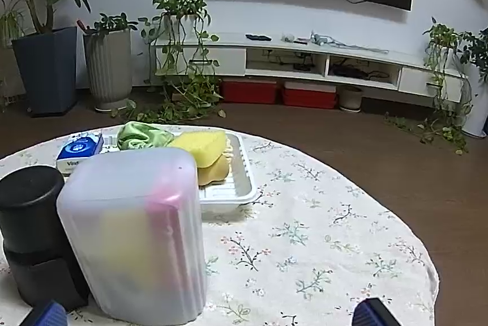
(1) Length of the container located at (129,209) (inches)?
Solution: 5.7 in
(2) How wide is the container located at (129,209), for grasping purposes (inches)?
Solution: 3.9 in
(3) Does the container located at (129,209) or the cloth located at (136,135) sit farther from the camera?
Solution: the cloth
